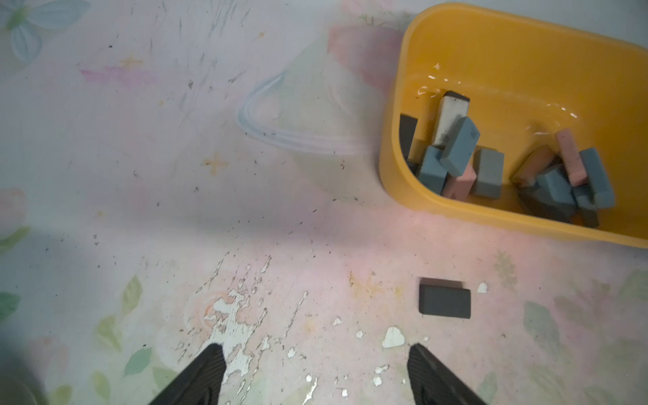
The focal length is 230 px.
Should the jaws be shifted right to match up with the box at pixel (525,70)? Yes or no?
yes
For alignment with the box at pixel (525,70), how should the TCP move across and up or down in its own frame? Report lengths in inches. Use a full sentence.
The sideways and vertical offset from the gripper's axis to the box at pixel (525,70) is 8.0 in right and 4.1 in up.
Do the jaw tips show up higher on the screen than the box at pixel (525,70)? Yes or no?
No.
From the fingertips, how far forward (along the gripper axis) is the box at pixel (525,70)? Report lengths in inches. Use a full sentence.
Moving straight along its axis, the tool tip reaches the level of the box at pixel (525,70) after 7.7 in.
